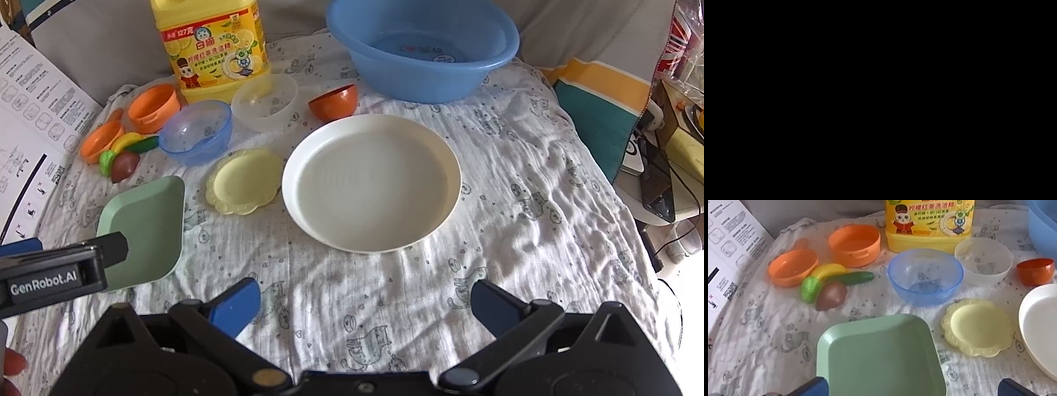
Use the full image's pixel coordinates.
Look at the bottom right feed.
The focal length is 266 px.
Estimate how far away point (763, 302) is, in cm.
38.7
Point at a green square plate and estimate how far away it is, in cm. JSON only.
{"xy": [879, 368], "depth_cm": 30.8}
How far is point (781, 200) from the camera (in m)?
0.538
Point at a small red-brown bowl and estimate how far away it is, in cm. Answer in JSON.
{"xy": [1034, 271], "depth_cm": 37.1}
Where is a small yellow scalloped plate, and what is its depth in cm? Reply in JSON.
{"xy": [977, 326], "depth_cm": 35.0}
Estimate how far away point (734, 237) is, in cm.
48.0
